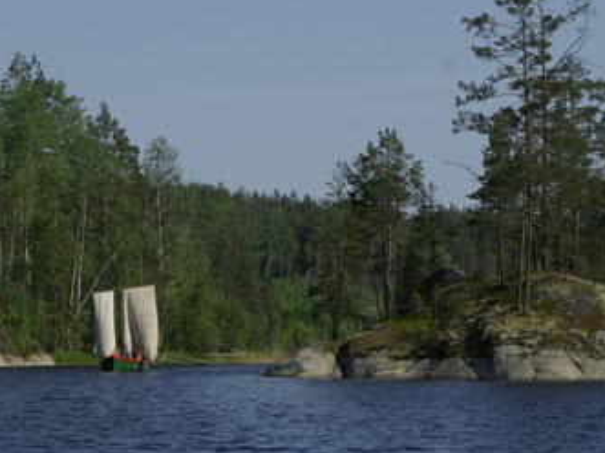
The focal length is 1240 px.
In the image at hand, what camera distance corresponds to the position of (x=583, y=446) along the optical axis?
39241 millimetres

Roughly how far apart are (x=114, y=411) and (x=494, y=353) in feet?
96.6

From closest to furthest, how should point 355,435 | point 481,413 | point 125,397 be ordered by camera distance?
point 355,435, point 481,413, point 125,397

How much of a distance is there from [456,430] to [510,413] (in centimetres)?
821

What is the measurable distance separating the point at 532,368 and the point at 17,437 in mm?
41963

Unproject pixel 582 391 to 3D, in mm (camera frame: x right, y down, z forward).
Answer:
(14613, 8696, 67517)

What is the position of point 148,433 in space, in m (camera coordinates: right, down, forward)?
(-5.58, 7.53, 44.81)

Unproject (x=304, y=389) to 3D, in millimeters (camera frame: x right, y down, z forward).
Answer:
(46, 9835, 75247)

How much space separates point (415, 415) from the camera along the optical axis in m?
52.0

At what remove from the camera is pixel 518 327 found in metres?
78.5

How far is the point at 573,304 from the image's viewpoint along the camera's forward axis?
3140 inches

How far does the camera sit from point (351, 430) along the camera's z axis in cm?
4590

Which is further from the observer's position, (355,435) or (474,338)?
(474,338)

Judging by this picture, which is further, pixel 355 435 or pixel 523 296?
pixel 523 296

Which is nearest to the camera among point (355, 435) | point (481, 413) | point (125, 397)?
point (355, 435)

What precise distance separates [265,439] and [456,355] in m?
39.8

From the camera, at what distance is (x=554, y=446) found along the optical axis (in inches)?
1542

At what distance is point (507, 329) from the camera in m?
78.7

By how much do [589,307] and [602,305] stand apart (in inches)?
43.1

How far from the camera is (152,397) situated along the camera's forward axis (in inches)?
2768

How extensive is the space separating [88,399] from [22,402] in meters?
5.21

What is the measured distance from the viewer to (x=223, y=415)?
2154 inches
